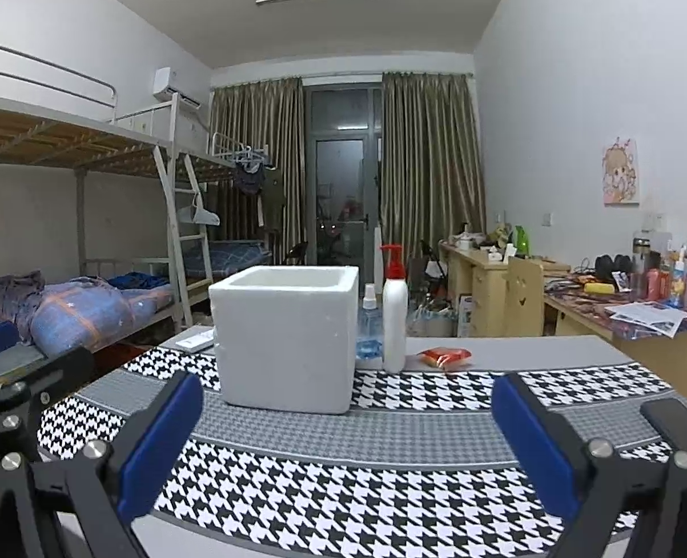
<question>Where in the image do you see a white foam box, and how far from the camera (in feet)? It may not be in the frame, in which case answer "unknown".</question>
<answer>(286, 339), 1.3 ft</answer>
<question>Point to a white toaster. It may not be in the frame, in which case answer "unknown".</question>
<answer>unknown</answer>
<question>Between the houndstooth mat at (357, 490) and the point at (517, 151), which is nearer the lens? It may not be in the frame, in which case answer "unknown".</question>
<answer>houndstooth mat at (357, 490)</answer>
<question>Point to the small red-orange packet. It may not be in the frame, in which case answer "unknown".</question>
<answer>(444, 356)</answer>
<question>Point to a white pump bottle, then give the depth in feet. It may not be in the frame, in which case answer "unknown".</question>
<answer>(393, 310), 1.7 ft</answer>
